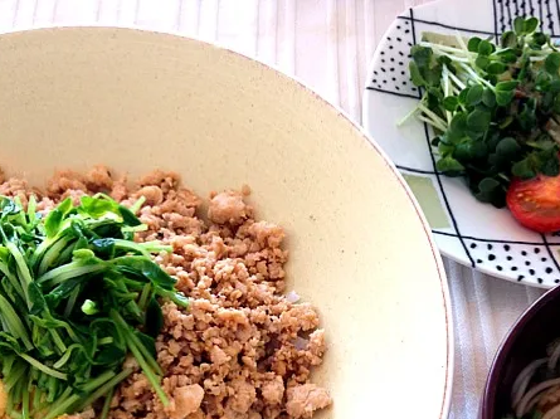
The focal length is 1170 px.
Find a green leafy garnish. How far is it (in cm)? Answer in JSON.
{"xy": [57, 305], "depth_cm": 31.3}
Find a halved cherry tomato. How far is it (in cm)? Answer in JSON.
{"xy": [554, 195], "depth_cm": 40.7}
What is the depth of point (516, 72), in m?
0.436
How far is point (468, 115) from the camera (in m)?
0.412
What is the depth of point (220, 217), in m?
0.360
